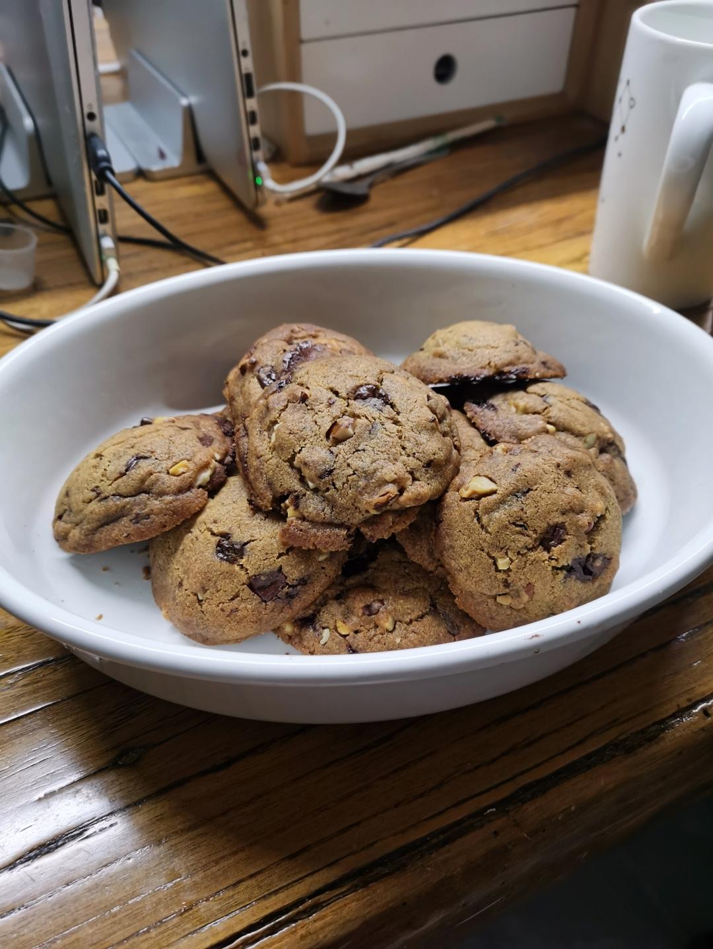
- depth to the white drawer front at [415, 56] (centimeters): 65.7
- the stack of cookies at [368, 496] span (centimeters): 21.8
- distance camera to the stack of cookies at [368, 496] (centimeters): 38.8
